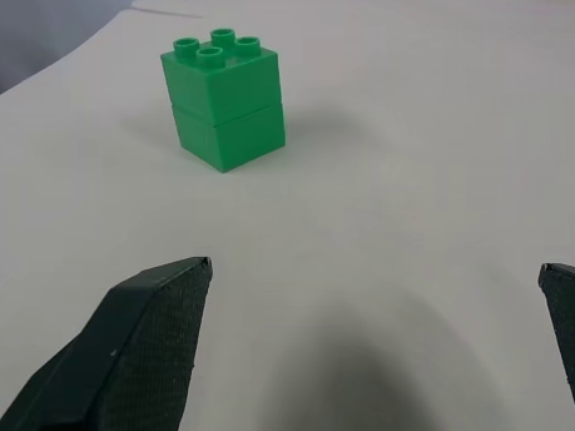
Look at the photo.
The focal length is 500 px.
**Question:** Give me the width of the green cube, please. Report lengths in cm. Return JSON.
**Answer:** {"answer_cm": 5.0}

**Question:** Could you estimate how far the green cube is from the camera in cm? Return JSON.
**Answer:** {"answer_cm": 19.9}

